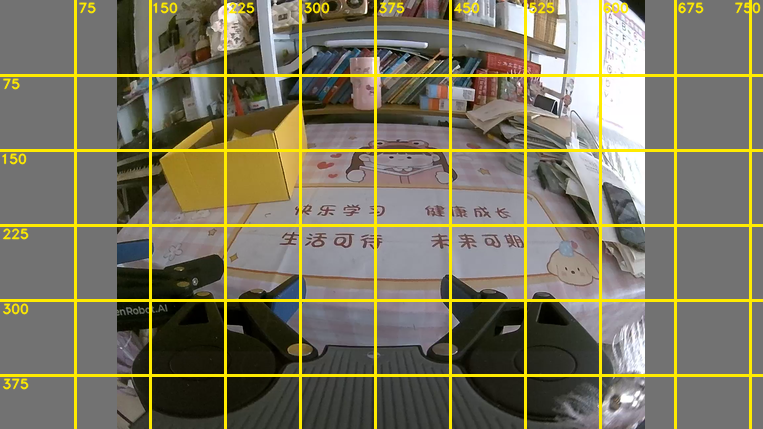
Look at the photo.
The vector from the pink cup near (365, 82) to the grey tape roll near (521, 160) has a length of 46.2 cm.
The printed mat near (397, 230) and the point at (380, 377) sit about 27.6 cm from each other.
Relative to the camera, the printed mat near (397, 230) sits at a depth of 32.0 cm.
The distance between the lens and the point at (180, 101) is 91.2 cm.
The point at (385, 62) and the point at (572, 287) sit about 73.4 cm from each other.
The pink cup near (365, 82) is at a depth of 62.0 cm.
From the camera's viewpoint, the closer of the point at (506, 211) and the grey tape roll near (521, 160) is the point at (506, 211).
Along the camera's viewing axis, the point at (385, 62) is 64.4 cm out.
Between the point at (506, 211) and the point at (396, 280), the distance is 22.0 cm.
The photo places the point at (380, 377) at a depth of 4.7 cm.
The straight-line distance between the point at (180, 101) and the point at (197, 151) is 111.8 cm.
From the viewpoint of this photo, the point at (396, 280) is 26.1 cm away.
